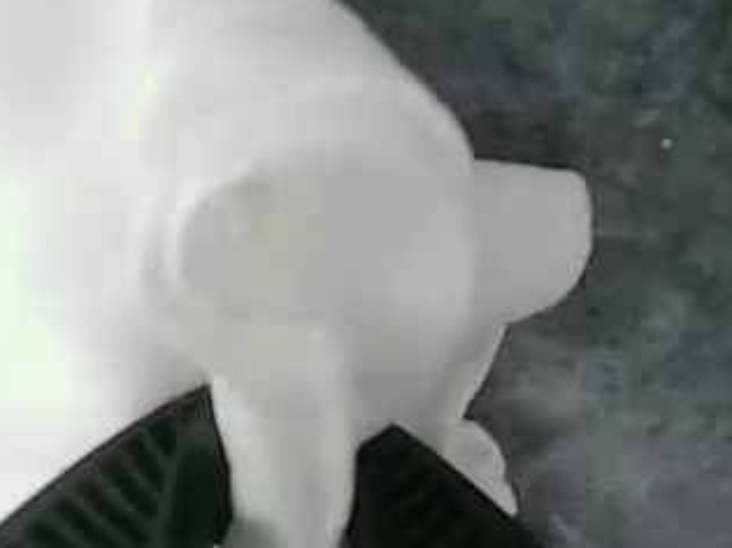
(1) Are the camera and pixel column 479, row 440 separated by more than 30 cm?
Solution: no
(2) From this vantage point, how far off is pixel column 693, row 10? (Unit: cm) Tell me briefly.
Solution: The depth of pixel column 693, row 10 is 10.7 cm.
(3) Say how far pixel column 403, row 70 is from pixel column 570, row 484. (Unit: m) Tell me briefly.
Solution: distance from pixel column 403, row 70 to pixel column 570, row 484 is roughly 0.059 m
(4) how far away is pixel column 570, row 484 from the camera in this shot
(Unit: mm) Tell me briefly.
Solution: Measured from the camera, pixel column 570, row 484 is 134 mm away.
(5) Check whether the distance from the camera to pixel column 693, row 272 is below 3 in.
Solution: no
